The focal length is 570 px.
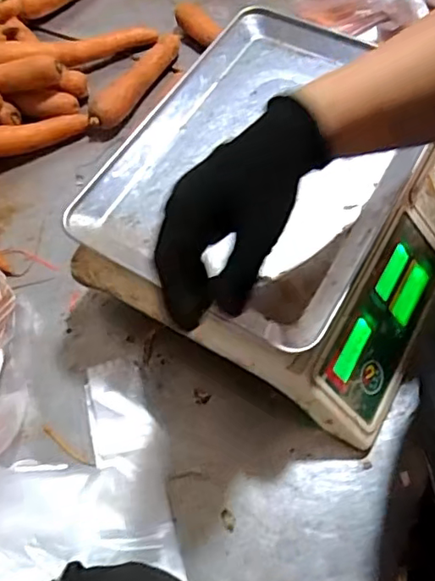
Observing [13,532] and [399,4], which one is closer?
[13,532]

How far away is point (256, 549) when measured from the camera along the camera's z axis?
0.47 meters

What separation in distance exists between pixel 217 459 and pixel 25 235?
12.67 inches

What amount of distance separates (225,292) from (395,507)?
26.1 centimetres

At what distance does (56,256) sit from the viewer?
61.6cm

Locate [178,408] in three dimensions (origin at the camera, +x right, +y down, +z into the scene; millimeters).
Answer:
(-35, 106, 529)

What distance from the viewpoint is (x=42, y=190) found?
0.66m

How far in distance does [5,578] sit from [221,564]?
0.17 meters

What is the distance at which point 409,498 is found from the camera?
483 mm

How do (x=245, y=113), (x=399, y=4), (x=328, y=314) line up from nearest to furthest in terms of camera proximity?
(x=328, y=314) < (x=245, y=113) < (x=399, y=4)

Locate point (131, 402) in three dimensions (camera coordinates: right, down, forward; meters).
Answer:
(-0.077, 0.100, 0.527)

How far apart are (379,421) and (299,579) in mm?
140

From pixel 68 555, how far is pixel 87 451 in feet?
0.30

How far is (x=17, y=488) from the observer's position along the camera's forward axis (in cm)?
49.0

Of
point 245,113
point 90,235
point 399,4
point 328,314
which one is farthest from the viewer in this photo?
point 399,4

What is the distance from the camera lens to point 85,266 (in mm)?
513

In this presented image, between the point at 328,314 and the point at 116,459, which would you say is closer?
the point at 328,314

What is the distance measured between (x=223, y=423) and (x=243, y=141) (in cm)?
27.3

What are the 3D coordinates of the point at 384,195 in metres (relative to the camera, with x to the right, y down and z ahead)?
(0.143, -0.081, 0.478)

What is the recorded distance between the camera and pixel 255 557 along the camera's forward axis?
472 mm

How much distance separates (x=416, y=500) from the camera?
0.48 meters

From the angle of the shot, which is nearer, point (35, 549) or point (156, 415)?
point (35, 549)

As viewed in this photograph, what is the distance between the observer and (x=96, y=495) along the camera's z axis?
0.49 m
